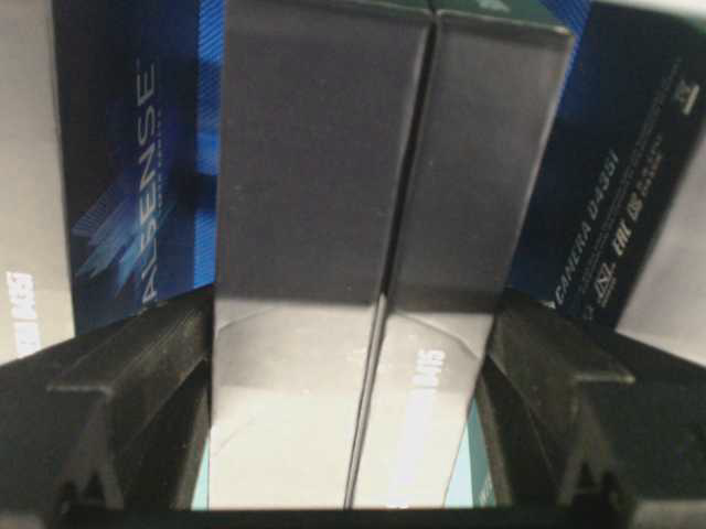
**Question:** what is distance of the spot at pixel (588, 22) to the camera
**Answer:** It's about 18.6 cm away.

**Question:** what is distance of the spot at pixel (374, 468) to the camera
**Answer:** It's about 14.7 cm away.

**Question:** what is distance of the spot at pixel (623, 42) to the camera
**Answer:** It's about 15.5 cm away.

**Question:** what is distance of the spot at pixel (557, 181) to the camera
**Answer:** It's about 18.6 cm away.

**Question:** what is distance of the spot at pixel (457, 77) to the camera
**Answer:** It's about 10.4 cm away.

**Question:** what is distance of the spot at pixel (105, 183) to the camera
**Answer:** It's about 14.4 cm away.

